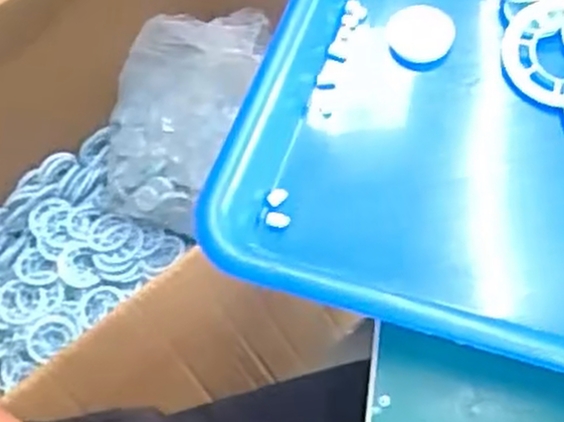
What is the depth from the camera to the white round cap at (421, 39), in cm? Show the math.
Edge pixels: (385, 35), (455, 35)
Real size across the line of sight ~ 3.4 cm
Size in the image = 455 - 385 = 70 px
Focal length ~ 800 px
Distance from the camera = focal length * real size / size in the image = 800 * 3.4 / 70 = 38.9 cm
